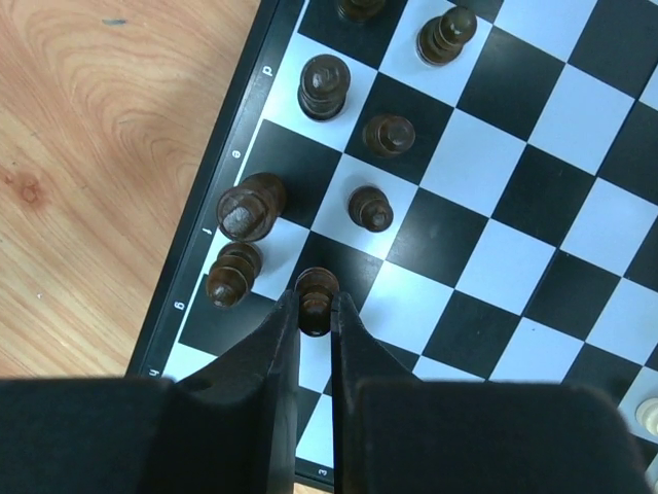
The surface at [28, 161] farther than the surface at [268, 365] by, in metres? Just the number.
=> 0.091
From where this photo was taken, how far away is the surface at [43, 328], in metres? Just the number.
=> 0.192
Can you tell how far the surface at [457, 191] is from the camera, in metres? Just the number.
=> 0.169
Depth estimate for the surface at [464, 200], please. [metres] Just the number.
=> 0.170
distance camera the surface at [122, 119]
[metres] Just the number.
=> 0.174
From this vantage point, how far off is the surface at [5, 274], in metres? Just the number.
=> 0.185
